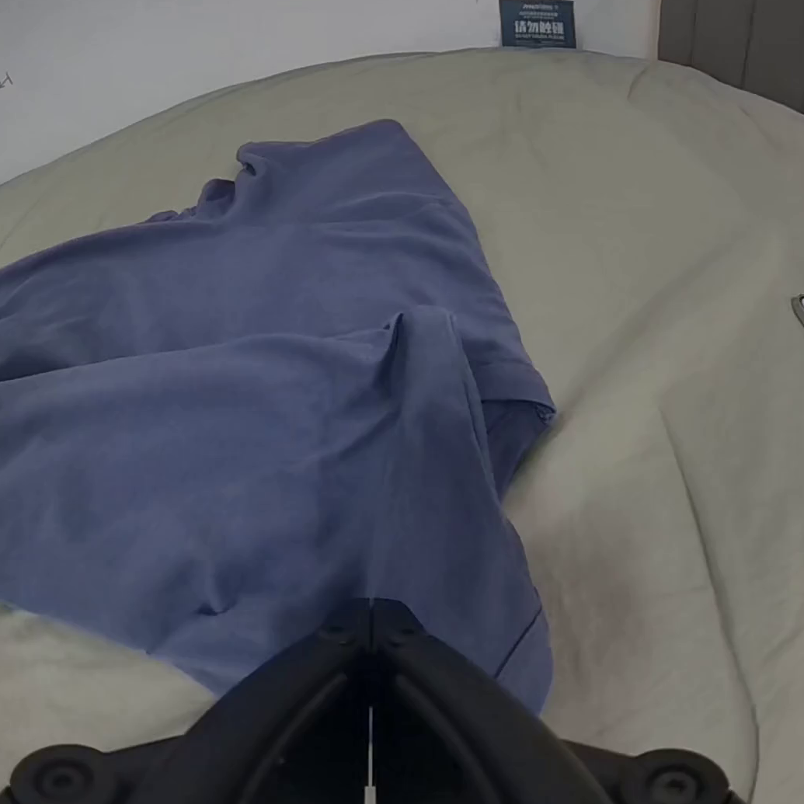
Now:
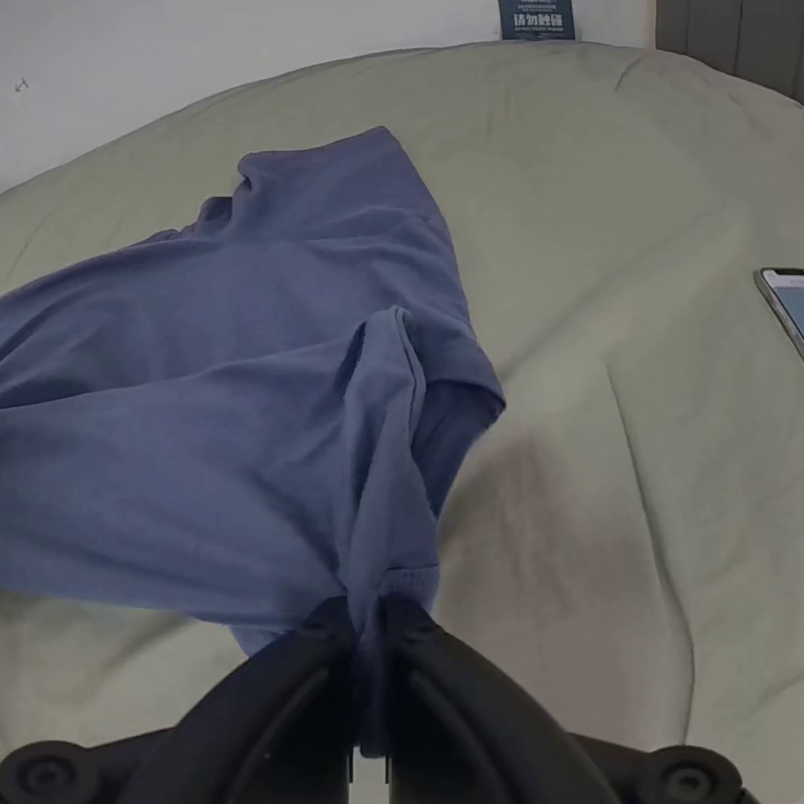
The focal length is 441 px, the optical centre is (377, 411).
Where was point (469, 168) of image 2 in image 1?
[487, 174]
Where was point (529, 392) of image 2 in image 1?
[580, 439]
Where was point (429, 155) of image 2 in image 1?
[440, 158]
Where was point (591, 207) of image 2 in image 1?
[624, 221]
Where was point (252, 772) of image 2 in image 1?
on the gripper
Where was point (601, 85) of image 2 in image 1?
[614, 94]
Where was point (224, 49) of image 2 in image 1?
[215, 47]
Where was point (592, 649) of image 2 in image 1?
[655, 740]
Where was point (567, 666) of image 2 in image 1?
hidden
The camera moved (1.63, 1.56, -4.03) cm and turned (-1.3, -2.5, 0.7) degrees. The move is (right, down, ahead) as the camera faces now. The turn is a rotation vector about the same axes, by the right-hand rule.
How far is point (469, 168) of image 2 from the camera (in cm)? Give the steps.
Same point in image 1: (487, 174)
Lens distortion: too large to triangulate
Estimated depth ≈ 32.7 cm
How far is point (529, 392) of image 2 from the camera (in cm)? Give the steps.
Same point in image 1: (580, 439)
Lens distortion: too large to triangulate
Estimated depth ≈ 20.2 cm
